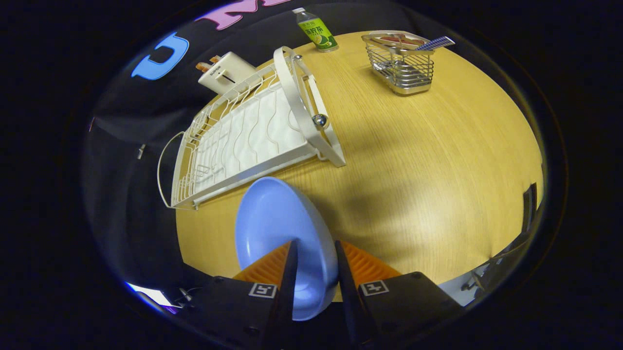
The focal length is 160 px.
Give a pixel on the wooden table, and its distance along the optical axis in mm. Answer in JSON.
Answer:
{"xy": [413, 170], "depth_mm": 162}

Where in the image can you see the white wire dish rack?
[243,141]

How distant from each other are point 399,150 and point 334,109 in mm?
130

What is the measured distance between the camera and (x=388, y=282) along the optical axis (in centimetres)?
6.2

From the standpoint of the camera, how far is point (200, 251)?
11.83 inches

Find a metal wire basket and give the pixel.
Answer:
[403,63]

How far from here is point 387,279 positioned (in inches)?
2.59

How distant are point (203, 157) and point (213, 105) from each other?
0.524 feet

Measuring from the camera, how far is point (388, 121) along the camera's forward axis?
7.43 inches

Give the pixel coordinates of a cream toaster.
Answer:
(225, 73)

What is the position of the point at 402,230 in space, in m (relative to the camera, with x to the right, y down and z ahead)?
(0.095, 0.062, 0.150)

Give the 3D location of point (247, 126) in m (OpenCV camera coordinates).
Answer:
(-0.144, -0.132, 0.293)

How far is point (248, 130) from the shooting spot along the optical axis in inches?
11.31

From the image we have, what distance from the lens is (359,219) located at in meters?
0.175

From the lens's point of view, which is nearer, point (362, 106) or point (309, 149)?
point (309, 149)

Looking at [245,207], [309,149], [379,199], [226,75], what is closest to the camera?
[309,149]

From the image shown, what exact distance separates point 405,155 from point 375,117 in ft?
0.258

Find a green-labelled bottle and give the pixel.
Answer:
[316,30]

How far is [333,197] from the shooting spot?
19.6 centimetres

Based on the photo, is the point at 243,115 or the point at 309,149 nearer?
the point at 309,149

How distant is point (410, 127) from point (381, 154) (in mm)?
63

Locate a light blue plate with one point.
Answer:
(277, 228)

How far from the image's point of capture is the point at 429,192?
14.8cm
